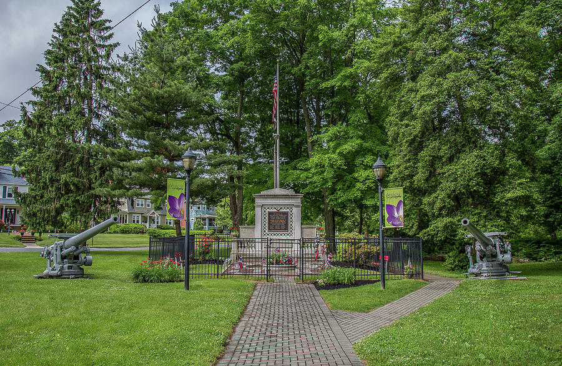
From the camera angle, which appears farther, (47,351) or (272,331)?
(272,331)

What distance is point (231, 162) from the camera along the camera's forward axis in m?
24.3

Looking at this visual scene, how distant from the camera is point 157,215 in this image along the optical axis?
6950cm

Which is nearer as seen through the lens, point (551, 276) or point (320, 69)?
point (551, 276)

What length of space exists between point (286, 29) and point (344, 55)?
4601 millimetres

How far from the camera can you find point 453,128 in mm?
17641

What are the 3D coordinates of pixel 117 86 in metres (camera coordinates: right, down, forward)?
(-10.01, -5.92, 22.17)

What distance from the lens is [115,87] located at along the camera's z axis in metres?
22.3

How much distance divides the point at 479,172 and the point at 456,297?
25.7 feet

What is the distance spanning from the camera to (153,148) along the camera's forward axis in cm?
2208

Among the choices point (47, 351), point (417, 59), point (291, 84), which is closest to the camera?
point (47, 351)

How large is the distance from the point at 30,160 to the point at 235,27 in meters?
17.9

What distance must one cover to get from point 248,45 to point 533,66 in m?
16.9

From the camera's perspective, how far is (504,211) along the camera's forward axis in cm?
1547

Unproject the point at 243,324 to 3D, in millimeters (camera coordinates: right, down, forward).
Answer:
(-770, 2882, 7367)

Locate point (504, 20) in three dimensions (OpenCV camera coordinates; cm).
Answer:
(1198, -867, 1934)

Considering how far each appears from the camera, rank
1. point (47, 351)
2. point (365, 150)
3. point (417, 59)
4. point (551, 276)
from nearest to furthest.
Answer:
point (47, 351) < point (551, 276) < point (417, 59) < point (365, 150)

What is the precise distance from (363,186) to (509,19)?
1173 centimetres

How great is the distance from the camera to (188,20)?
27.1m

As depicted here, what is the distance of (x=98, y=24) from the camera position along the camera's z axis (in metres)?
25.5

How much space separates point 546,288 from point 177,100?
65.1 feet

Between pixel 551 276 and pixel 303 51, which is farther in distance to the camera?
pixel 303 51

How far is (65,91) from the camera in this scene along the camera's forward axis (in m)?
23.9
